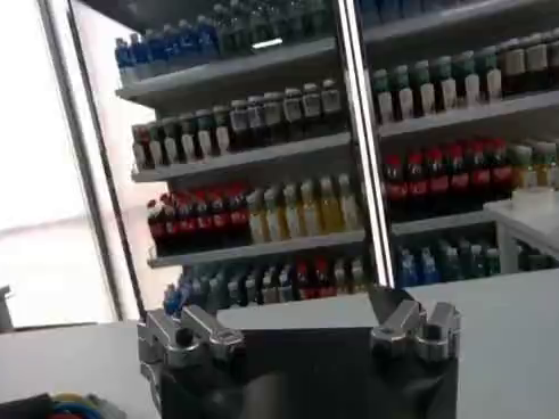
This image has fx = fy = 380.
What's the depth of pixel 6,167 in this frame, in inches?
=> 95 inches
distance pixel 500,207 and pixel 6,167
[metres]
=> 2.74 metres
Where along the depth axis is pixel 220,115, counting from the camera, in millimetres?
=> 1491 millimetres
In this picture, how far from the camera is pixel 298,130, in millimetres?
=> 1456 millimetres
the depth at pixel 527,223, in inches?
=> 35 inches
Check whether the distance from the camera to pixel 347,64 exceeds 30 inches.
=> Yes
